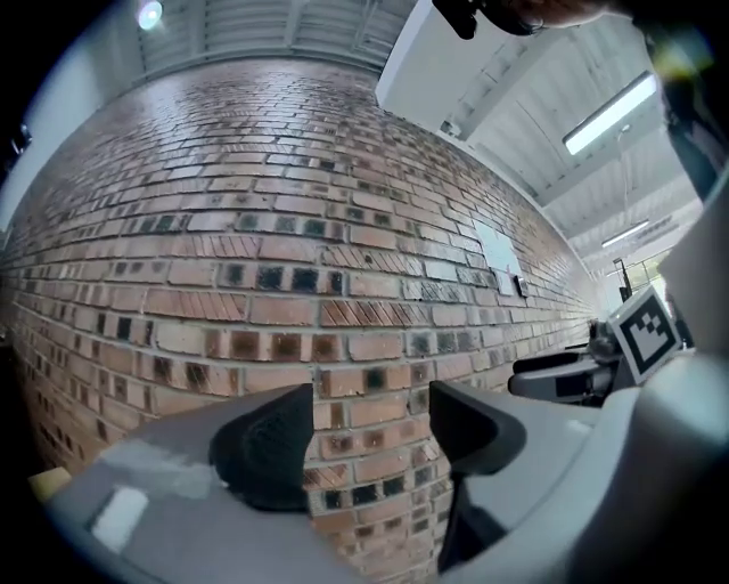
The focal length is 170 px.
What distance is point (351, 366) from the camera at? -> 0.293 m
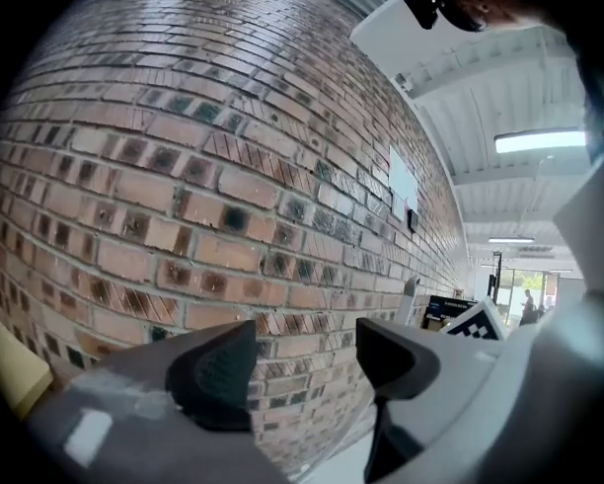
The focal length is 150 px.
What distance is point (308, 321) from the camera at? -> 0.317 m
